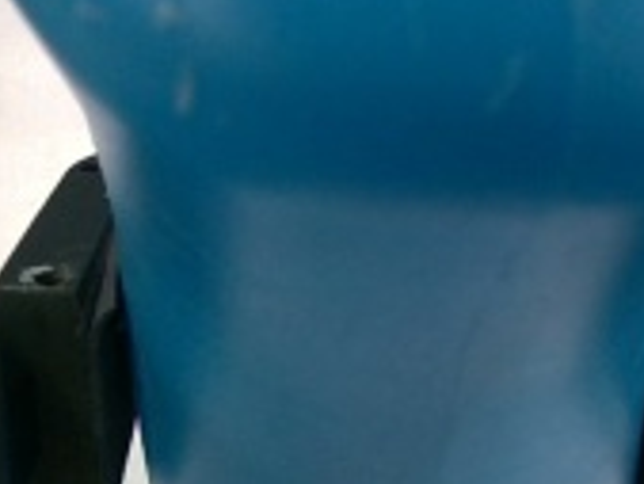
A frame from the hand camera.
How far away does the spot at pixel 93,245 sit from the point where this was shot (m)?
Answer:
0.080 metres.
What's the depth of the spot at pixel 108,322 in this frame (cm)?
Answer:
7.6 centimetres.
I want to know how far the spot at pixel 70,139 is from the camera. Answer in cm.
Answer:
31.7 centimetres.
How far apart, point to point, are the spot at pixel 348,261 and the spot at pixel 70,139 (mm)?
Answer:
283 millimetres.
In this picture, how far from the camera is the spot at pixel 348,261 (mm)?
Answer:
55 millimetres.
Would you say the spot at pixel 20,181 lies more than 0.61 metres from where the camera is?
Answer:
Nope.
